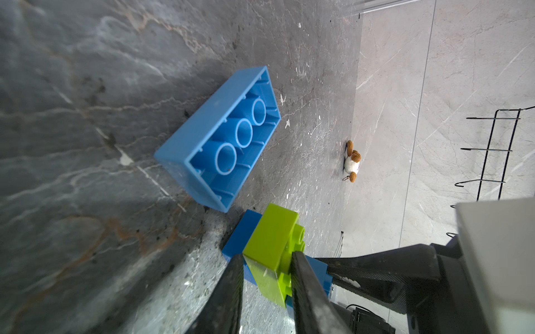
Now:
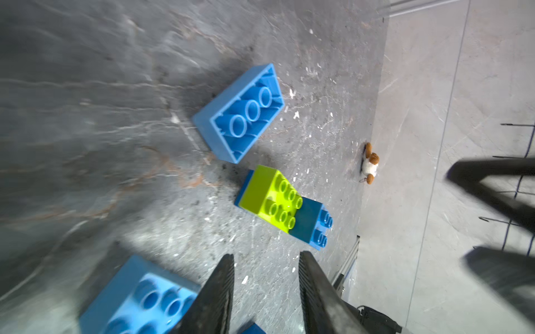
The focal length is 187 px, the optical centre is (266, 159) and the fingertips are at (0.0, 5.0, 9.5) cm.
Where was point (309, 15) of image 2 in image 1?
[297, 6]
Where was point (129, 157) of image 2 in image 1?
[39, 242]
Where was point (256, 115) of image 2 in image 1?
[249, 139]
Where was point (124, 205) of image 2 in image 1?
[35, 326]
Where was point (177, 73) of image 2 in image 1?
[124, 87]
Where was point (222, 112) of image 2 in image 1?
[203, 144]
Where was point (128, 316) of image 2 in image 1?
out of view
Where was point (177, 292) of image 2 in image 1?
out of view
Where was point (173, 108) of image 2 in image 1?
[120, 143]
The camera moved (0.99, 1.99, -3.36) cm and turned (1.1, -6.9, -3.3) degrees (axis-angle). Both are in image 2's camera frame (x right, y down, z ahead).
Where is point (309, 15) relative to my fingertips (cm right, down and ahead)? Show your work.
In image 1: (297, 6)
Lens distortion: small
Corrected for the turn = (297, 6) rotated by (-1.1, 6.9, 3.3) degrees = (329, 10)
Disparity in x = 329 - 309 = 20 px
Pixels from centre = 329 - 266 = 63 px
Depth = (focal length * move right - pixels from centre * move ahead) / disparity = (187 * 0.99 - 63 * (-3.36)) / 20 = (185.13 - (-211.68)) / 20 = 396.81 / 20 = 19.8 cm
Right of the camera ~ 4.5 cm
Down from the camera ~ -14.3 cm
Offset = (right, down, depth) - fingertips = (4.5, -14.3, 19.8) - (0.0, 5.0, 9.5) = (4.5, -19.3, 10.3) cm
Would closing now pinch that exact spot? no
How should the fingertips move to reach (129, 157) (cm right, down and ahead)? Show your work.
In image 1: (39, 242)
Lens distortion: small
Corrected for the turn = (39, 242) rotated by (-1.1, 6.9, 3.3) degrees = (83, 225)
Disparity in y = 225 - 157 = 68 px
Pixels from centre = 225 - 159 = 66 px
Depth = (focal length * move down - pixels from centre * move ahead) / disparity = (187 * 1.99 - 66 * (-3.36)) / 68 = (372.13 - (-221.76)) / 68 = 593.89 / 68 = 8.7 cm
Right of the camera = (x - centre x) * depth / focal length = (129 - 266) * 8.7 / 187 = -6.4 cm
Down from the camera = (y - centre y) * depth / focal length = (157 - 159) * 8.7 / 187 = -0.1 cm
Offset = (right, down, depth) - fingertips = (-6.4, -0.1, 8.7) - (0.0, 5.0, 9.5) = (-6.4, -5.1, -0.8) cm
Would closing now pinch that exact spot? no
